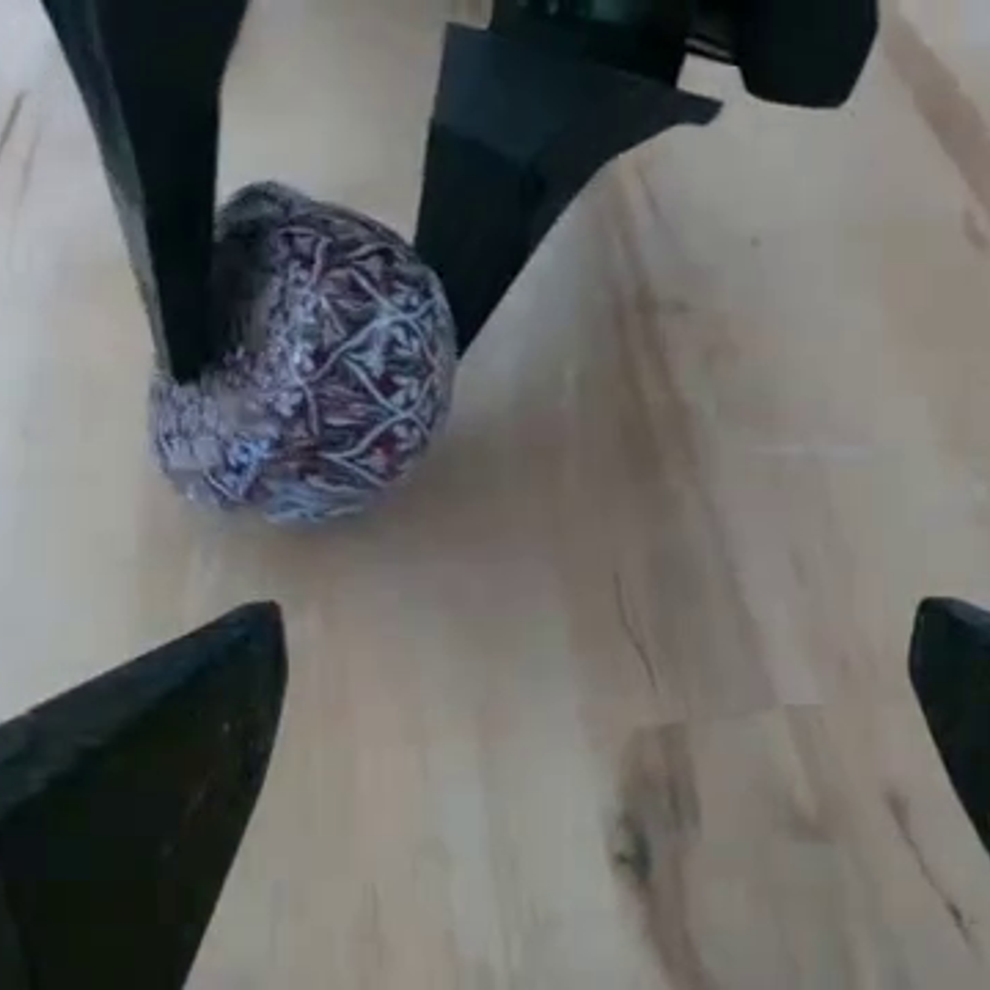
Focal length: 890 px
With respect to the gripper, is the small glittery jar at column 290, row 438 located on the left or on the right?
left
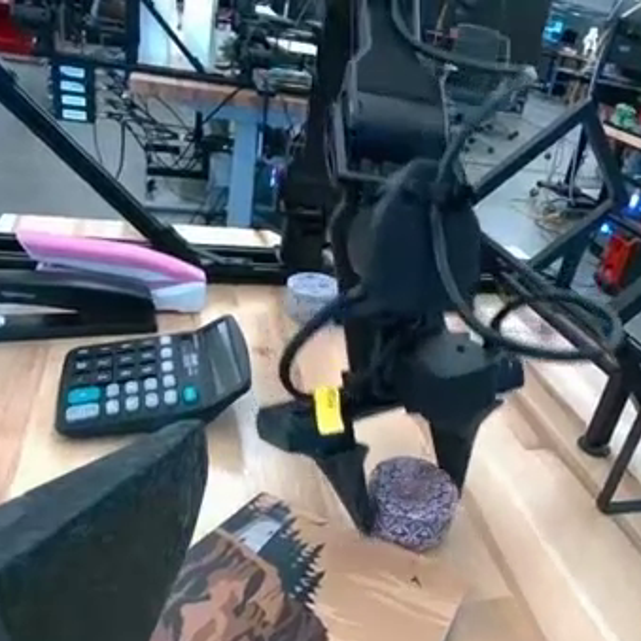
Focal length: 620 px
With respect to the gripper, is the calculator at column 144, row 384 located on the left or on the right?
left
